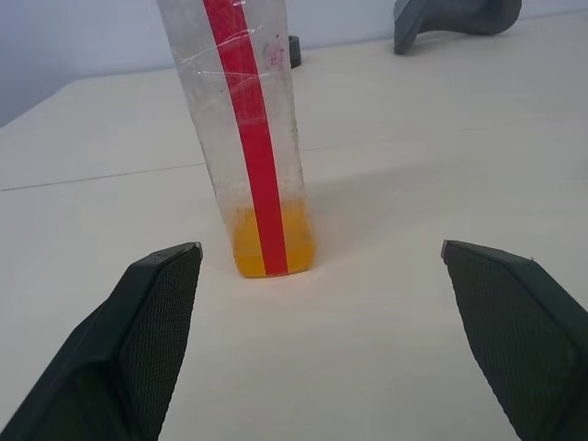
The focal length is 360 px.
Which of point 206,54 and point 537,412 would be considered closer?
point 537,412

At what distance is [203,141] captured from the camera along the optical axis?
165 millimetres

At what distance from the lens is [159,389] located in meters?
0.07

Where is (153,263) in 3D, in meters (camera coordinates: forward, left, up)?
(0.077, 0.030, -0.009)

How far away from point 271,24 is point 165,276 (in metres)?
0.11

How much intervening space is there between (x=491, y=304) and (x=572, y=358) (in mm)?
21

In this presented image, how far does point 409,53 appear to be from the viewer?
501 millimetres

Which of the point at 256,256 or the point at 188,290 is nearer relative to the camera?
the point at 188,290

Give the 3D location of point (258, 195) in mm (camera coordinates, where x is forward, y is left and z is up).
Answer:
(175, 17, 11)

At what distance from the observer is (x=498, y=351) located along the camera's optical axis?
0.253 feet

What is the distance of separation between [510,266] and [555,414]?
0.088ft

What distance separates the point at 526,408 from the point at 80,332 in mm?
82

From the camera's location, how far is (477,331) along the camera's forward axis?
86mm

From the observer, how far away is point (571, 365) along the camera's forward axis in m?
0.06

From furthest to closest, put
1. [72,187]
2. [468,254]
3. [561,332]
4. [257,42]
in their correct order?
1. [72,187]
2. [257,42]
3. [468,254]
4. [561,332]

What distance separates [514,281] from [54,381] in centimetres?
8.3

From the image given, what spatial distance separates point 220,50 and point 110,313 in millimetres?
115

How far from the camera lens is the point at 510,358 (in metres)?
0.07

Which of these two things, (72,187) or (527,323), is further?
(72,187)

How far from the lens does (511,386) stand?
0.07 meters

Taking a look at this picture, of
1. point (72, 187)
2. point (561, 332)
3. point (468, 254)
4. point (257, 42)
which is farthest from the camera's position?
point (72, 187)

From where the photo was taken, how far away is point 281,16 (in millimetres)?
141

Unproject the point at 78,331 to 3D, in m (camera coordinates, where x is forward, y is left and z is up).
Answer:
(0.062, 0.037, -0.019)
